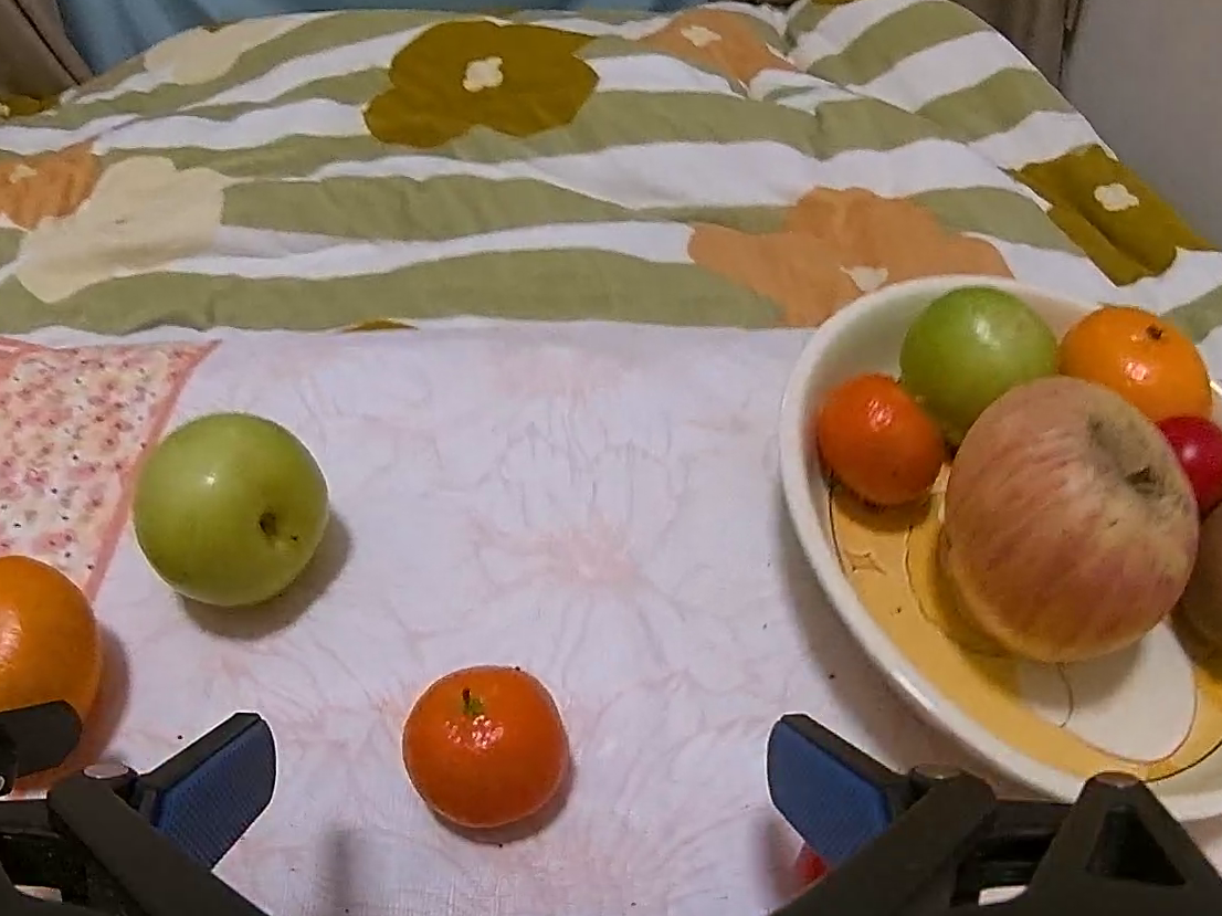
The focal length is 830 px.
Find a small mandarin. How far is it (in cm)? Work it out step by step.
Position in the image: (487, 759)
Edges: (416, 790), (559, 711)
Span in the image = √((559 - 416)² + (790 - 711)²) = 163 px
Actual span ≈ 3.7 cm
Distance = focal length · actual span / span in the image = 830 · 3.7 / 163 = 18.8 cm
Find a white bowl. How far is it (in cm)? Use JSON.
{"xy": [808, 511], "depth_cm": 19.8}
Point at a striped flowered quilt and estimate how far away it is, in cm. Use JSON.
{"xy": [391, 170], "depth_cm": 74.7}
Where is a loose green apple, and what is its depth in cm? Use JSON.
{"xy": [230, 508], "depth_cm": 20.8}
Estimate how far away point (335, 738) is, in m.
0.209
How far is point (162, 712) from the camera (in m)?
0.216
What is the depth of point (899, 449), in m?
0.210
